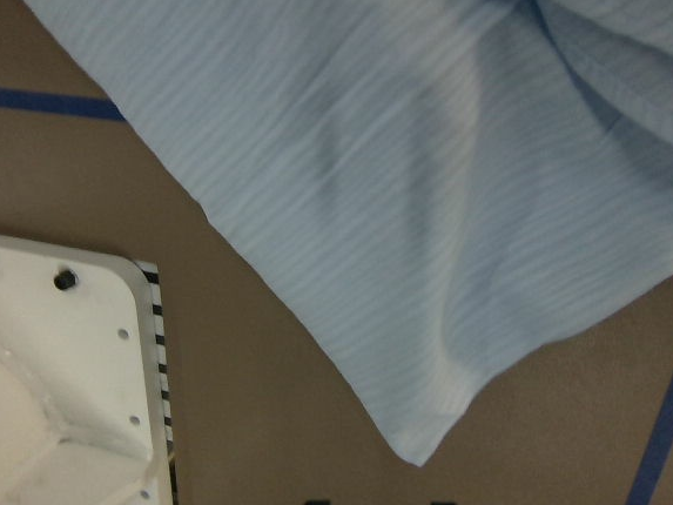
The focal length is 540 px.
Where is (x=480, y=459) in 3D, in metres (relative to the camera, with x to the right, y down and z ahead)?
(0.073, 0.105, 0.278)

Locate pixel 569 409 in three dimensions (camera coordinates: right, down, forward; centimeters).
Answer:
(10.8, 7.3, 25.5)

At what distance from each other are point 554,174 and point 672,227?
0.044 m

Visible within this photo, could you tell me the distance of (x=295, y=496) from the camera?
32.3 centimetres

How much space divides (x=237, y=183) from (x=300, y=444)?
0.159 m

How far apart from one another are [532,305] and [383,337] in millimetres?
63

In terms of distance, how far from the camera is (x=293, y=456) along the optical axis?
31.1cm

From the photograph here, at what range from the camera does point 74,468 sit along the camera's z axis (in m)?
0.325

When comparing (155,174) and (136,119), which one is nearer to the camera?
(136,119)

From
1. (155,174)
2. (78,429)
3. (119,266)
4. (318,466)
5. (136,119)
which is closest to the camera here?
(136,119)

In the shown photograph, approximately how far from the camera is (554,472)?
27.0 centimetres

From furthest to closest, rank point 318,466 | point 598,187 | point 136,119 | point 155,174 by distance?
point 318,466, point 155,174, point 136,119, point 598,187

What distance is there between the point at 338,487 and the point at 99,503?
0.441 ft

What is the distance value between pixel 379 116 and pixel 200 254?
0.401 ft

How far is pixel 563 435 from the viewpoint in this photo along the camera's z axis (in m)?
0.261

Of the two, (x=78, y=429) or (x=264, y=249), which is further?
(x=78, y=429)

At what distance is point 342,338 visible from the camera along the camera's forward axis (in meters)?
0.243

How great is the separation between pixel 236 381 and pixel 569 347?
0.561 ft

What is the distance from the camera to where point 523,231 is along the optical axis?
21.2 cm

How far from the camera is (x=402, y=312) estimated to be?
0.227 metres

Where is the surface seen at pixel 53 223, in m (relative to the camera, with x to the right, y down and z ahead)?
(-0.151, -0.015, 0.289)

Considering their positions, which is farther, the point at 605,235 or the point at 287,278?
the point at 287,278

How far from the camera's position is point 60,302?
11.83 inches
